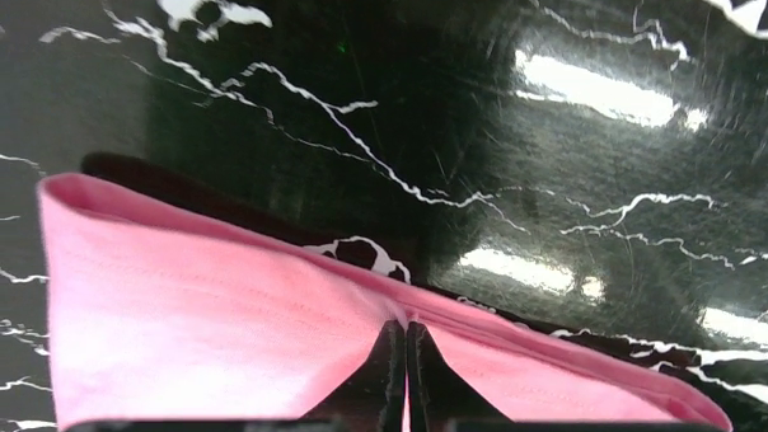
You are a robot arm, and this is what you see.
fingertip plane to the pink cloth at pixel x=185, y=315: 0.013 m
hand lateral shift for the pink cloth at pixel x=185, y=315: left: 0.073 m
